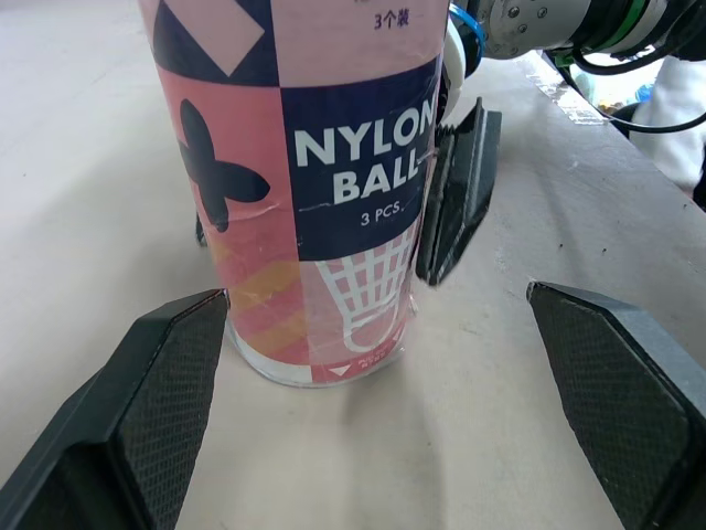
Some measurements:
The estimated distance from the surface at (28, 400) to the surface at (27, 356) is 0.02 m.
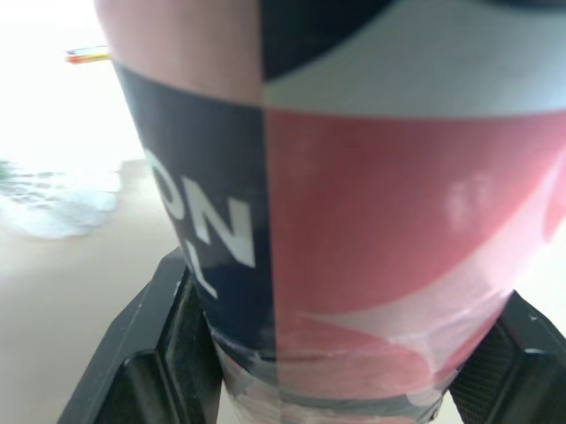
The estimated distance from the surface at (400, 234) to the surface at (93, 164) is 0.20 m.
